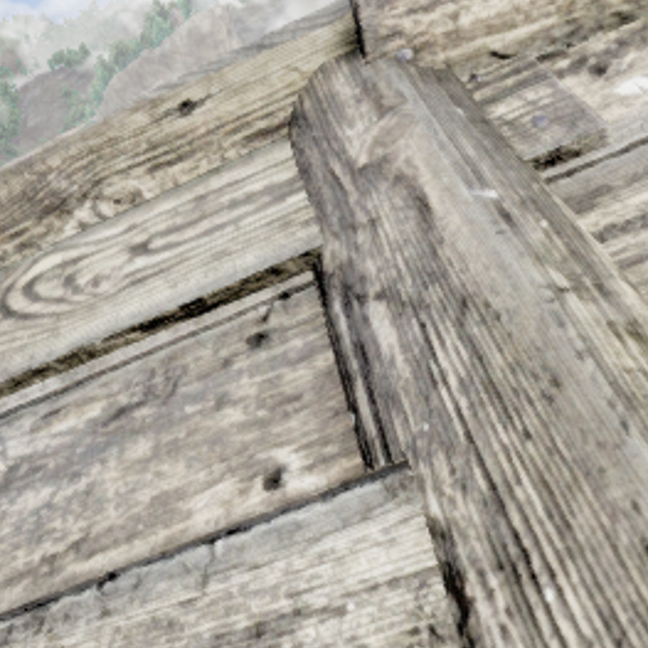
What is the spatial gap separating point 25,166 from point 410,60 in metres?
0.98

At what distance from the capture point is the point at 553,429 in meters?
0.87

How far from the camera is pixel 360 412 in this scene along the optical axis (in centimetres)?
116

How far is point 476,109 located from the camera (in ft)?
5.29

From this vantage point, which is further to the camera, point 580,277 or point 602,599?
point 580,277

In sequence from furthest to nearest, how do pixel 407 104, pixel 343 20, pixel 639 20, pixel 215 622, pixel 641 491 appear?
1. pixel 343 20
2. pixel 639 20
3. pixel 407 104
4. pixel 215 622
5. pixel 641 491

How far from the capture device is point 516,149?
1.49 meters

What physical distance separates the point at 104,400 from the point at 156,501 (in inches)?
13.1

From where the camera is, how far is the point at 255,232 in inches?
64.5

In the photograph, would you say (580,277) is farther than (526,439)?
Yes

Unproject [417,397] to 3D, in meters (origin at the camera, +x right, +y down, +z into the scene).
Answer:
(0.12, 0.10, 1.04)

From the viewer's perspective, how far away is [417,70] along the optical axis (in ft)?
5.77

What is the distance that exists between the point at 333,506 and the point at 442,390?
202 mm

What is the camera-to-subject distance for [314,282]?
1.49 m

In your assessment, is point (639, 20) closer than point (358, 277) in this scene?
No

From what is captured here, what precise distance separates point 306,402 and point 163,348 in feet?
1.33

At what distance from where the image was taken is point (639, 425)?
2.78 feet

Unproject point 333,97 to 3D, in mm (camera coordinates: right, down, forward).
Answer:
(15, -480, 1758)

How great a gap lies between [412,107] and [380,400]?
0.69 m

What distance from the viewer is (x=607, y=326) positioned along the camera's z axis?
1005 mm

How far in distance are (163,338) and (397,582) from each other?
2.72ft

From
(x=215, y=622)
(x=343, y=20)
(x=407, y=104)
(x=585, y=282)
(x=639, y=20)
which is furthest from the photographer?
(x=343, y=20)

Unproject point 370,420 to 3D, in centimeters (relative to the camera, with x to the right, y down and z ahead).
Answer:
(6, 14, 112)
